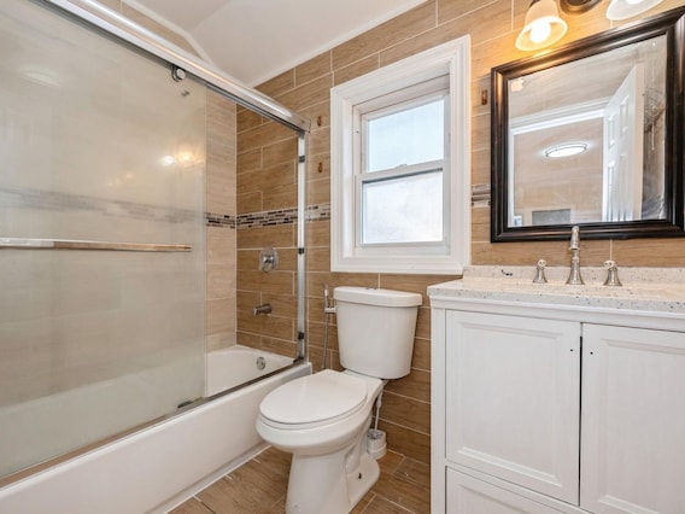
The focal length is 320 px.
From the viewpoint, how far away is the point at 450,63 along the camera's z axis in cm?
147

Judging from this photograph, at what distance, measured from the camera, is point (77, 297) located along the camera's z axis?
145 centimetres

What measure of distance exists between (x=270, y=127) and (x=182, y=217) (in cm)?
82

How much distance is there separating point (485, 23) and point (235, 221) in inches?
71.2

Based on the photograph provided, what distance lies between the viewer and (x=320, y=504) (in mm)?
1145

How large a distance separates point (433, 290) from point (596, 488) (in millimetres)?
624

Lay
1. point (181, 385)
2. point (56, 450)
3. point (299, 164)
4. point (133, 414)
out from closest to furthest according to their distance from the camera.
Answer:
point (56, 450)
point (133, 414)
point (181, 385)
point (299, 164)

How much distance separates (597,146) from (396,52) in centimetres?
100

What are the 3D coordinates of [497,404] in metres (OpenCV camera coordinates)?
(0.45, 0.43, 0.95)

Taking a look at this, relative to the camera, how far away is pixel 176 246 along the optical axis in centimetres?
178

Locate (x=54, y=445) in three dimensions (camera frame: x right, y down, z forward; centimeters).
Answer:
(-103, 67, 110)

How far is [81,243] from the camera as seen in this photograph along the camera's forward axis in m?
1.46

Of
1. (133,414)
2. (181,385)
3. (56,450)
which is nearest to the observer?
(56,450)

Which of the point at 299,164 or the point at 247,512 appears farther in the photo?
the point at 299,164

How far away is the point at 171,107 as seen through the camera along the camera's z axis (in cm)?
171

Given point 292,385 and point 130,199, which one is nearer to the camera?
point 292,385

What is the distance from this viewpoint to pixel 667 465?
766 millimetres

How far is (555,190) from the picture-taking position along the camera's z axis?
49.6 inches

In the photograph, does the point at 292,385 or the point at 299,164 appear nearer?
the point at 292,385

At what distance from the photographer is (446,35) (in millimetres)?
1484

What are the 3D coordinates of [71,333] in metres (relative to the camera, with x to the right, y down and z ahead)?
(-1.26, 0.36, 1.43)

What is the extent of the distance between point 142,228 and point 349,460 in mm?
1547

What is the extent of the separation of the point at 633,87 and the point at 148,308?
90.0 inches
